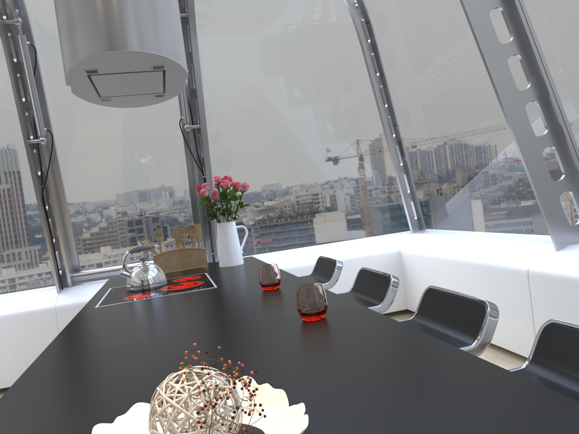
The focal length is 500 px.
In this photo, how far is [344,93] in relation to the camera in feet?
15.6

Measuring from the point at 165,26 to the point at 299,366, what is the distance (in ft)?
5.80

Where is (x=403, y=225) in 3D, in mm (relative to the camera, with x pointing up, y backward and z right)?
(-87, -5321, 1209)

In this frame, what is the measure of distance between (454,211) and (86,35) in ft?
11.5

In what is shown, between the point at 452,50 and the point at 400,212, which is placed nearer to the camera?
the point at 452,50

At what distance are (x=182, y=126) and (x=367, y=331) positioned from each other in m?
3.47

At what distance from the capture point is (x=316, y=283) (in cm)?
157

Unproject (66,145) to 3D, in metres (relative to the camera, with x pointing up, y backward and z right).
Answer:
(0.60, -4.23, -1.88)

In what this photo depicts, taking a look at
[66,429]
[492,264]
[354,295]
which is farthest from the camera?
[492,264]

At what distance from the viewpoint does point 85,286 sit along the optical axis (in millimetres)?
4361

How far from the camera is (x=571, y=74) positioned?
111 inches

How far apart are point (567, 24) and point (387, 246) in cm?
259

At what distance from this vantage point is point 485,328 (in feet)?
4.76

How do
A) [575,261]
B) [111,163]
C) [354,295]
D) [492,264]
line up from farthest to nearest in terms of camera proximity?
[111,163] → [492,264] → [575,261] → [354,295]

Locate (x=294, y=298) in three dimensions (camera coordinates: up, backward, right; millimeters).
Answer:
(-308, -1905, 20)

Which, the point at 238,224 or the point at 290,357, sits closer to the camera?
the point at 290,357

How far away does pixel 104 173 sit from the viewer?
437 centimetres

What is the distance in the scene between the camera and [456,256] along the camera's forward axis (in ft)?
12.6

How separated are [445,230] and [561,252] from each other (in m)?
1.90

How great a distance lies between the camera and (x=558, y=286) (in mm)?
2790

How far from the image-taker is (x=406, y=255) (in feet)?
15.2

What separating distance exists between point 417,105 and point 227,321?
3346 millimetres

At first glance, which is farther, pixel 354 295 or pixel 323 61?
pixel 323 61
